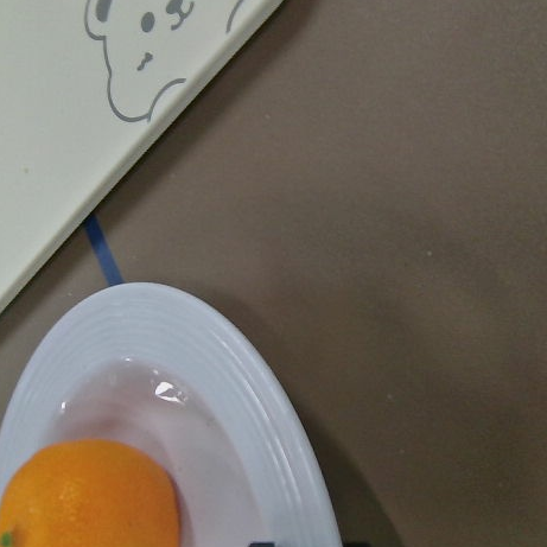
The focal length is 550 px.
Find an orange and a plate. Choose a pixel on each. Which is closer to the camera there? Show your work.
Orange: at (87, 500), depth ~ 17.7 cm
Plate: at (145, 369), depth ~ 19.9 cm
Compare the depths: 17.7 < 19.9
Closer to the camera: orange
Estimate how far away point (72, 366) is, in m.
0.222
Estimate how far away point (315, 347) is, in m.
0.196
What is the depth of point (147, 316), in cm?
19.5
